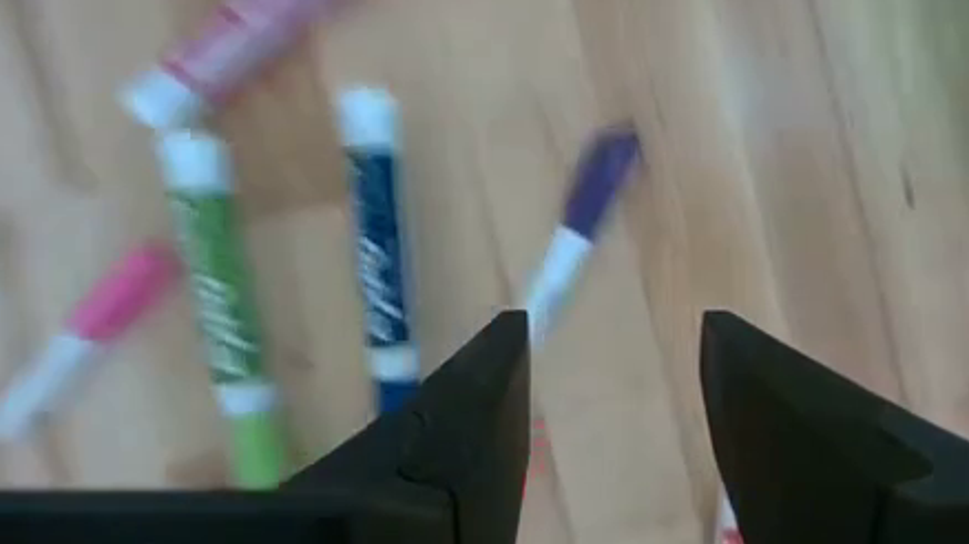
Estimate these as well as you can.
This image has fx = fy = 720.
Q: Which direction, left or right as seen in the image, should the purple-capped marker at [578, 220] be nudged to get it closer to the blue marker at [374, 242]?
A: left
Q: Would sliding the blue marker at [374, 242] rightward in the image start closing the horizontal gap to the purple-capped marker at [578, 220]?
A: yes
